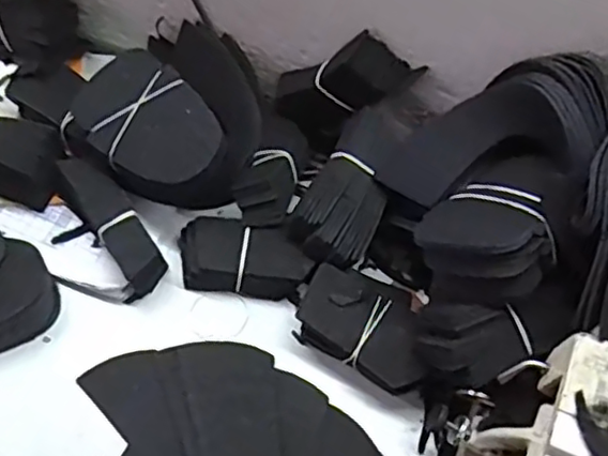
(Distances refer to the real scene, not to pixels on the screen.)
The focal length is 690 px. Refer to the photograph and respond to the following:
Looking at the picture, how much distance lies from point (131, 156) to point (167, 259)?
0.335ft

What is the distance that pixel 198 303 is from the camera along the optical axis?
611 millimetres

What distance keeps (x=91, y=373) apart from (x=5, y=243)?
13.0cm

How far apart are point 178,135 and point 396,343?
0.248 metres

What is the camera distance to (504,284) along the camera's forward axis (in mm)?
495

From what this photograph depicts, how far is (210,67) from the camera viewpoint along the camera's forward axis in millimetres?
647

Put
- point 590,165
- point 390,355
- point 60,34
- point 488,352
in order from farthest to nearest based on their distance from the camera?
point 60,34 → point 390,355 → point 488,352 → point 590,165

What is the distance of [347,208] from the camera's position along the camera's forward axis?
57.8cm

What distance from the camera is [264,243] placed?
60.4 centimetres

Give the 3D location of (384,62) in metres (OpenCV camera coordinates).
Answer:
(0.068, -0.139, 0.580)

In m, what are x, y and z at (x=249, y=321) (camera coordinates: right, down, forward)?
(-0.048, 0.083, 0.607)

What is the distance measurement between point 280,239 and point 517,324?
0.213m

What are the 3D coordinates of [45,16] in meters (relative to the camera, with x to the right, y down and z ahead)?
(-0.248, -0.203, 0.658)

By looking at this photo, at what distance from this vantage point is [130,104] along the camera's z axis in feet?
1.943

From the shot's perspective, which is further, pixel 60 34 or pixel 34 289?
pixel 60 34

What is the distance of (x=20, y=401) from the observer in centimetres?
55.5

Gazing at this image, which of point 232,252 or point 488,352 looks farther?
point 232,252

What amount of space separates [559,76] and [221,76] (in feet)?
0.996

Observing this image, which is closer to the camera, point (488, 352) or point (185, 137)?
point (488, 352)

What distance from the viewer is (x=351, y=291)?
571mm

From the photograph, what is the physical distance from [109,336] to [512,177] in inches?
14.04

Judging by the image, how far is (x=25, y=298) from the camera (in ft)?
1.828

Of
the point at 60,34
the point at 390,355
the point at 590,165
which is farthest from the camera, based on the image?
the point at 60,34
